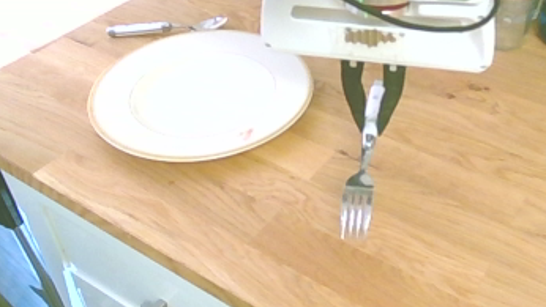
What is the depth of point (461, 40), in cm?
50.3
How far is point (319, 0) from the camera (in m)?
0.504
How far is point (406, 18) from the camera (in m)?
0.501
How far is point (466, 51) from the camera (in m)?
0.509
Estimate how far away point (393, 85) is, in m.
0.559
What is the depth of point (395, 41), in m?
0.516
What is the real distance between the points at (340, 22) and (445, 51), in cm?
9.0
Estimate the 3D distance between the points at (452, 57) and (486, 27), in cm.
4.4
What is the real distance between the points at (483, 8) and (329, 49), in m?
0.136
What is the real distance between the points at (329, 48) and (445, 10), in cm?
10.6
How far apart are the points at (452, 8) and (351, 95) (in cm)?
14.1
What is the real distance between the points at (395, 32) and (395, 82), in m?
0.061
